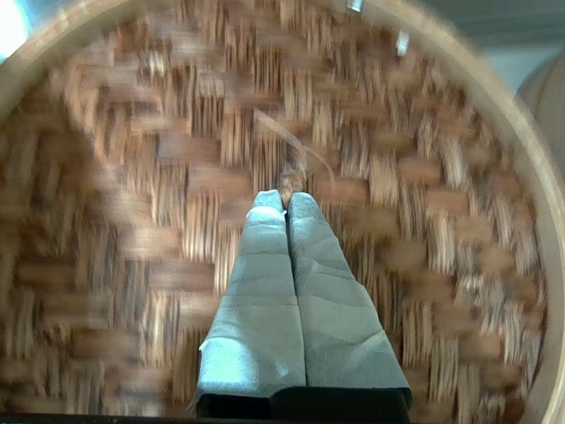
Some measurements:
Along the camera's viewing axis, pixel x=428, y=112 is 19 cm out.
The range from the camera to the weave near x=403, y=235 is 17 cm.
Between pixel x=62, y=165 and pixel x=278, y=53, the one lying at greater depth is pixel x=278, y=53.
